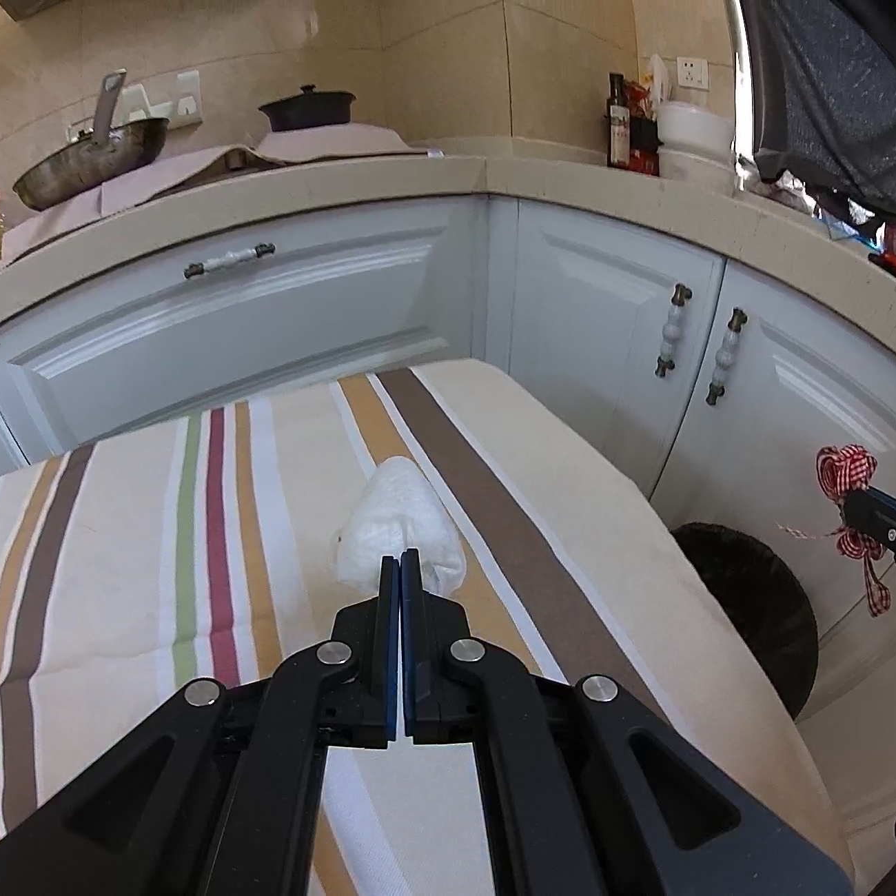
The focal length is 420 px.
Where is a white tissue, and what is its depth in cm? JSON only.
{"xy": [398, 515], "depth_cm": 13.9}
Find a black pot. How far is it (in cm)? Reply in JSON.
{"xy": [313, 107], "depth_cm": 56.9}
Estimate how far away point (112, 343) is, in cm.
44.7
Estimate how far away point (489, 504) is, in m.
0.232
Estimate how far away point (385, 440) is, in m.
0.281
